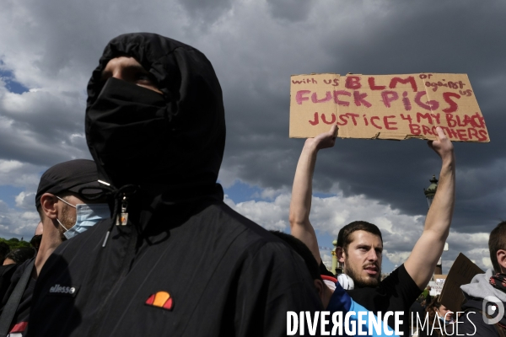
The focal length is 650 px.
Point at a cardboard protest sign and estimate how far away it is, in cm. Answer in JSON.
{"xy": [386, 107], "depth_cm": 278.0}
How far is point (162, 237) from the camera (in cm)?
167.5
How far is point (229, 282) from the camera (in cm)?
154.1
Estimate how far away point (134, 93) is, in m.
1.746
